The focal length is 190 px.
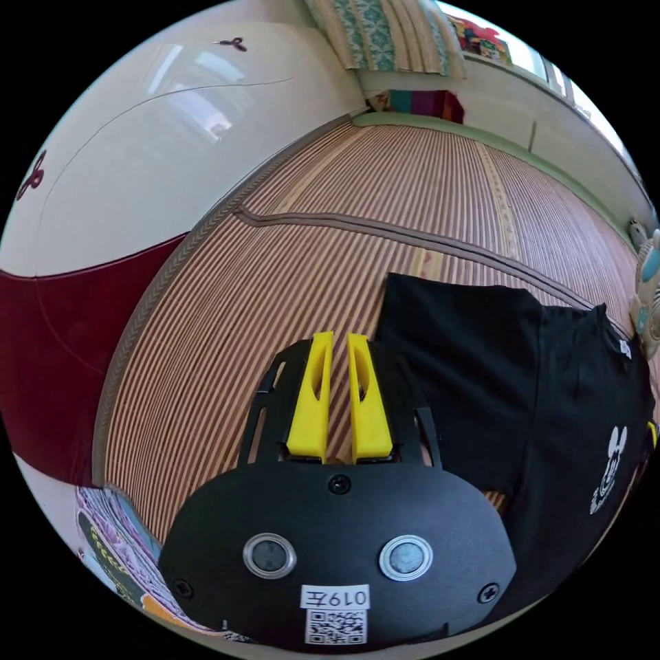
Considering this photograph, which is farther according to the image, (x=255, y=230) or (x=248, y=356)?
(x=255, y=230)

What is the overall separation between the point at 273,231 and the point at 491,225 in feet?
1.16

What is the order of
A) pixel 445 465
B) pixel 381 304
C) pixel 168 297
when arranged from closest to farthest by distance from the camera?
pixel 445 465 → pixel 381 304 → pixel 168 297

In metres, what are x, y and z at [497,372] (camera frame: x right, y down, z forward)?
(0.157, 0.035, 0.143)

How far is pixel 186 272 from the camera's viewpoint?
0.886 feet

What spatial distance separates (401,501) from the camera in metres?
0.04

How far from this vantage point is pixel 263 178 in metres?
0.33

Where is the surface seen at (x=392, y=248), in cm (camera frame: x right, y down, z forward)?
(7.6, -11.2, 22.7)

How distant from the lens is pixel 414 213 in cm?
24.2

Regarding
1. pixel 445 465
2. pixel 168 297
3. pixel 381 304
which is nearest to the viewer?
pixel 445 465

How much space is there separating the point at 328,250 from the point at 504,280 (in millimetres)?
233

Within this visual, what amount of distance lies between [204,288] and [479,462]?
416 mm

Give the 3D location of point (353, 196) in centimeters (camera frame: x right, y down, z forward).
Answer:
(3.4, -24.0, 28.2)

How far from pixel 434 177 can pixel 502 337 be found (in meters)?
0.33

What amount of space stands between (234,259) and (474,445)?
0.40 m

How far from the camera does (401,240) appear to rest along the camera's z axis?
22.8 centimetres

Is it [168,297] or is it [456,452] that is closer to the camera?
[456,452]

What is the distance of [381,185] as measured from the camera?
281mm

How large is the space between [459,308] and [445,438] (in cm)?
12.8

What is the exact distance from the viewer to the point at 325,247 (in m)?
0.25

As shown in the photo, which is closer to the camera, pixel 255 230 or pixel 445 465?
pixel 445 465

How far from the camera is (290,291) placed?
0.23 meters

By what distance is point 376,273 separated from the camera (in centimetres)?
21.9
